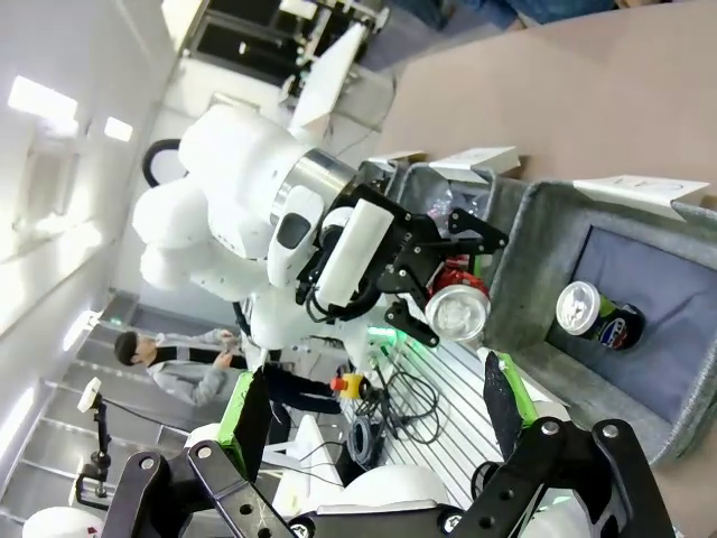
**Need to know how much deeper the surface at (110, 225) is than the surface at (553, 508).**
3.75 m

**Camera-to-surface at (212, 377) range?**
2.45 m

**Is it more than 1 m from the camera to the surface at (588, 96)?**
no

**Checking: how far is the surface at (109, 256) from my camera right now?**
4.45 m

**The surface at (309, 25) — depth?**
4.09 m

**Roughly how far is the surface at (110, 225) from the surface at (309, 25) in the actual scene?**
3.29 m

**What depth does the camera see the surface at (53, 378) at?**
2.95 m

